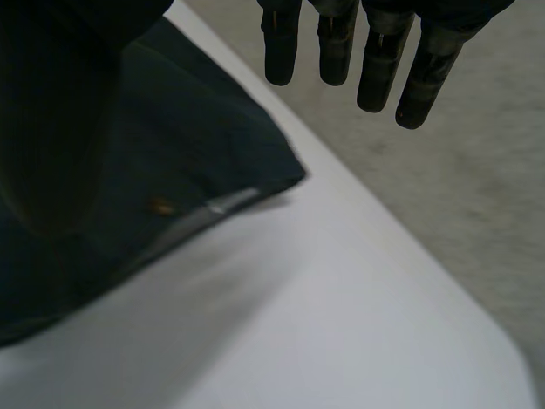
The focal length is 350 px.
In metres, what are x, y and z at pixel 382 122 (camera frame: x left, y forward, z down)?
(-0.209, 0.656, -0.156)

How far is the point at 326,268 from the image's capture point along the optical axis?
15.45 inches

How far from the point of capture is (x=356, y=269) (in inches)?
17.12

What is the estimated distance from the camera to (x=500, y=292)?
624mm

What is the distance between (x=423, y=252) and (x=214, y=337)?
1.705 ft

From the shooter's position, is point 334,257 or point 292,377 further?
point 334,257

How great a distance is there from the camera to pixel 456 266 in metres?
0.651

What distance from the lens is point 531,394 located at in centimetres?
53.4

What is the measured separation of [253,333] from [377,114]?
1.716 ft

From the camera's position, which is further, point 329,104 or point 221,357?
point 329,104

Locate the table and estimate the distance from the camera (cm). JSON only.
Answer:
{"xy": [340, 329], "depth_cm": 33.4}

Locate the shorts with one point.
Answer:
[193,146]

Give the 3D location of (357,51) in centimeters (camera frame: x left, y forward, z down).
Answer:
(-16.0, 64.7, -29.0)

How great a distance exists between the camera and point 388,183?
677 mm

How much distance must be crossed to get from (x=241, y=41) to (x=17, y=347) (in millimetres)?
726

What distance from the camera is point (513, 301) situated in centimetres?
61.7

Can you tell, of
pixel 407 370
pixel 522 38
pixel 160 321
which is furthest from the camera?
pixel 522 38

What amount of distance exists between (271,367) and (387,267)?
298mm

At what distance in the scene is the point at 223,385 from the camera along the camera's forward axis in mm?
223

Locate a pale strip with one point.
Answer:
(228,204)
